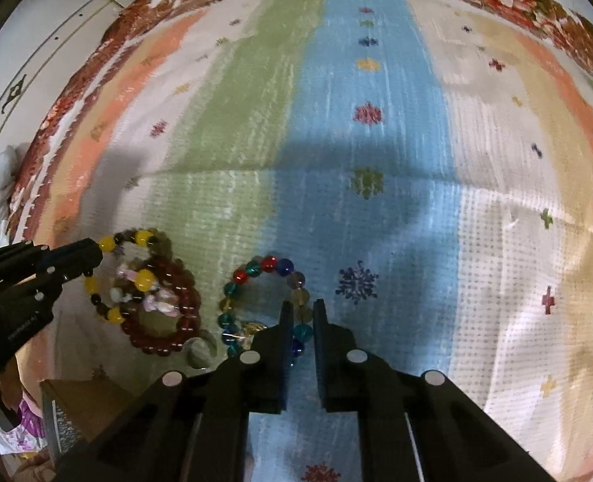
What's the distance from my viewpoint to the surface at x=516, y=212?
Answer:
11.6 centimeters
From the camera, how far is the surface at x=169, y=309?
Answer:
14.1 centimeters
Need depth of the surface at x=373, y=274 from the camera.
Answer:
12.8 centimeters
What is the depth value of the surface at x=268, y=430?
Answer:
11.3 centimeters
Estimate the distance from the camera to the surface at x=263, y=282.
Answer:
13.9 centimeters
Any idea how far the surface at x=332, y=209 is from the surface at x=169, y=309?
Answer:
11.9 centimeters
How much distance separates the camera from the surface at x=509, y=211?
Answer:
11.7 centimeters
